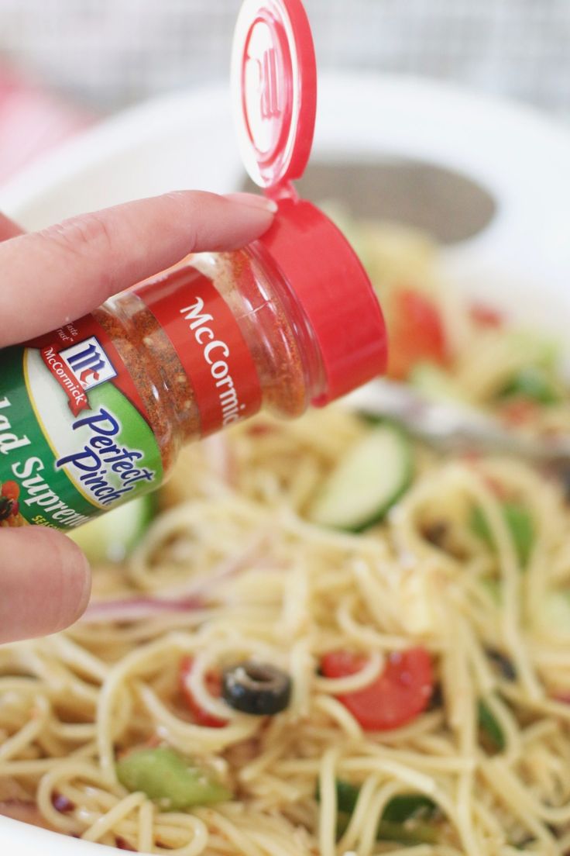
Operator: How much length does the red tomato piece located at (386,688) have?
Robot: At its longest, the red tomato piece located at (386,688) measures roughly 3 cm.
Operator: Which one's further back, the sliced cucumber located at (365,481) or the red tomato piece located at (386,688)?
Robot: Of the two, the sliced cucumber located at (365,481) and the red tomato piece located at (386,688), the farther is the sliced cucumber.
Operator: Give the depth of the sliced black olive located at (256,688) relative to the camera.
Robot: The sliced black olive located at (256,688) sits 30 cm from the camera.
